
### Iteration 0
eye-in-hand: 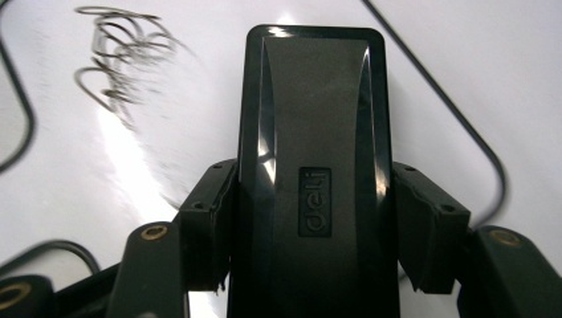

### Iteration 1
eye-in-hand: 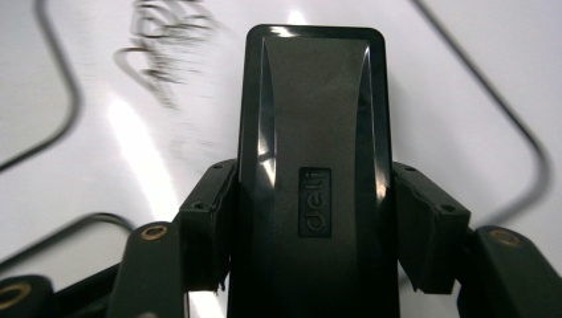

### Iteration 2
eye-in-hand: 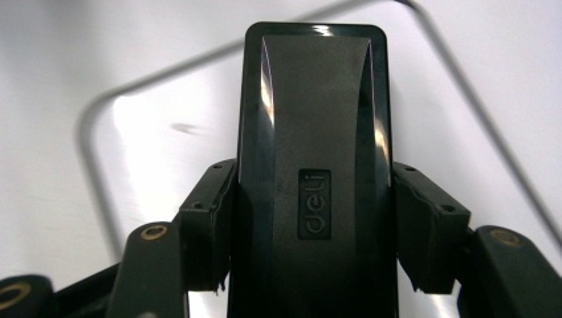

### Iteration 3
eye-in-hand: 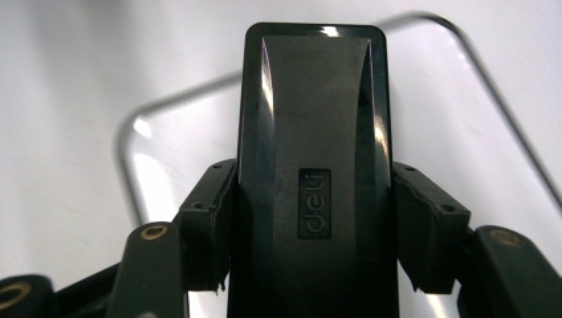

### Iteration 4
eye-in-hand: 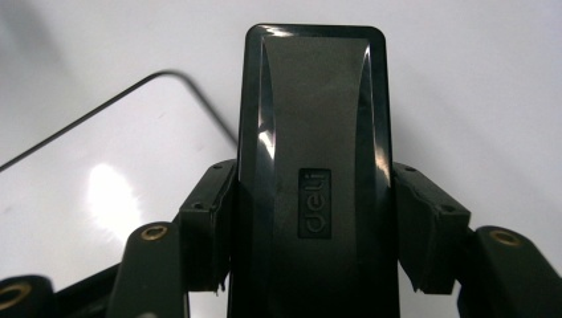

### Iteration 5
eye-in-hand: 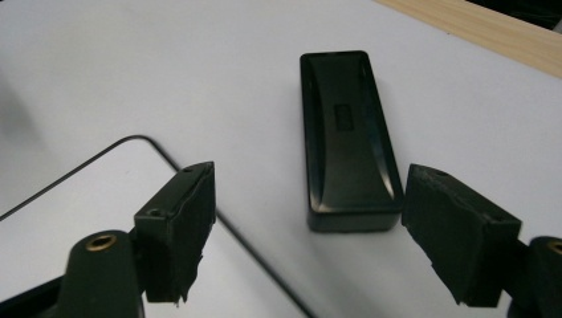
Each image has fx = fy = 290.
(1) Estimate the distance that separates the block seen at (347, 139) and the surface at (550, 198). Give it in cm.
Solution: 11.7
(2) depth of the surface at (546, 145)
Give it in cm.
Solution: 17.6
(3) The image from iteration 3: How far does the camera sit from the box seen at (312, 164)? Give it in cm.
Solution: 8.0
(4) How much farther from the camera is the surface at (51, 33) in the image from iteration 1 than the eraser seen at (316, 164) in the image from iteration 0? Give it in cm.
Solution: 6.0
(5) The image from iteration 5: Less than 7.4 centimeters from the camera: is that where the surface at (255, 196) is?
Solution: no
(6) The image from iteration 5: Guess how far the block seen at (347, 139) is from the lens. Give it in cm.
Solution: 15.8
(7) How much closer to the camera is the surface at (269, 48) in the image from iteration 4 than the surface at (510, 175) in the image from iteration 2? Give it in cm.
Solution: 3.1
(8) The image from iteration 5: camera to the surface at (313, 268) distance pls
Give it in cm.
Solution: 14.9
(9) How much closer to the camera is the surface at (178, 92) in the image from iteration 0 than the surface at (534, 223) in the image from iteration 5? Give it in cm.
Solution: 2.5
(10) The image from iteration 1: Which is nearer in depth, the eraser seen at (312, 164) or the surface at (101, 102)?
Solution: eraser seen at (312, 164)
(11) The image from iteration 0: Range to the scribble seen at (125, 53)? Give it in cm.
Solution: 13.2
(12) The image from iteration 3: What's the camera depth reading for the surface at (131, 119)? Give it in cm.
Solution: 12.2
